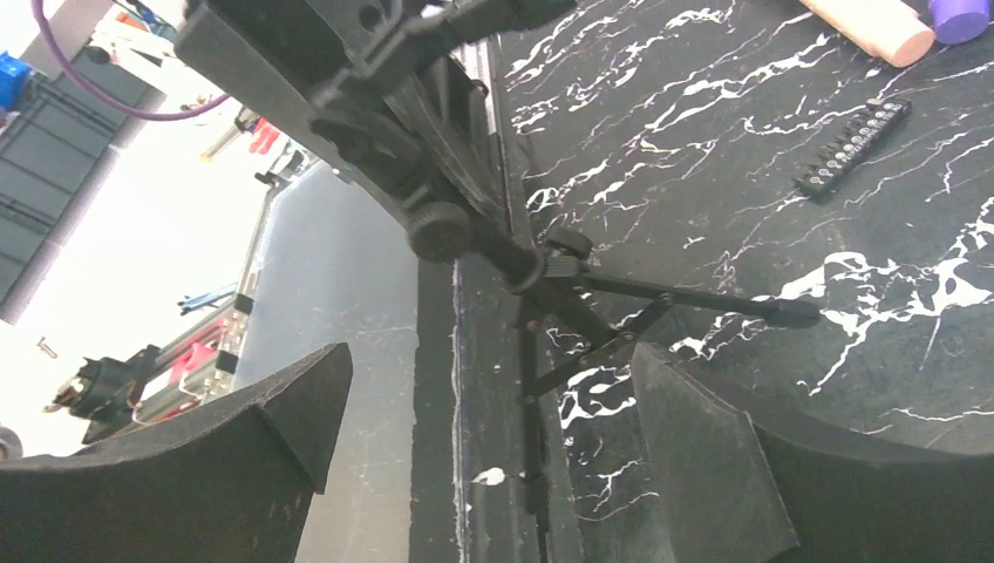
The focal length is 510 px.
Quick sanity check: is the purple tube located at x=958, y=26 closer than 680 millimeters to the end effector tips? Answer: Yes.
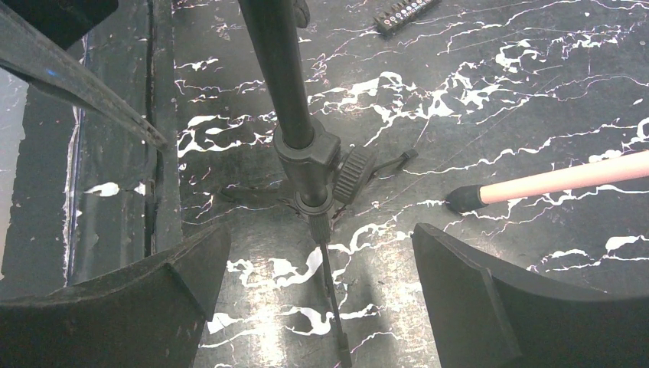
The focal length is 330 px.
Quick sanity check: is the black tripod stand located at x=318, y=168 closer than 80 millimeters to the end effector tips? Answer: Yes.
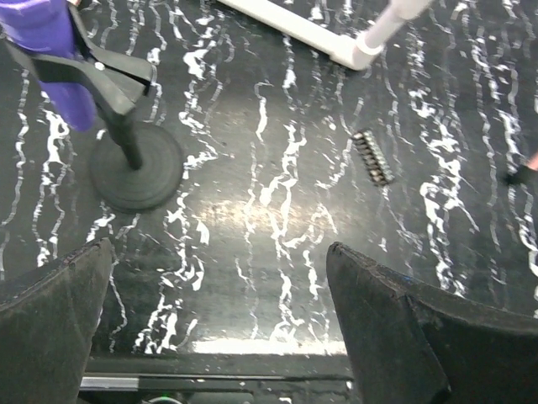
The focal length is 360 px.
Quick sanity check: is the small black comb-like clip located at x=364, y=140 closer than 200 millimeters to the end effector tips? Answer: No.
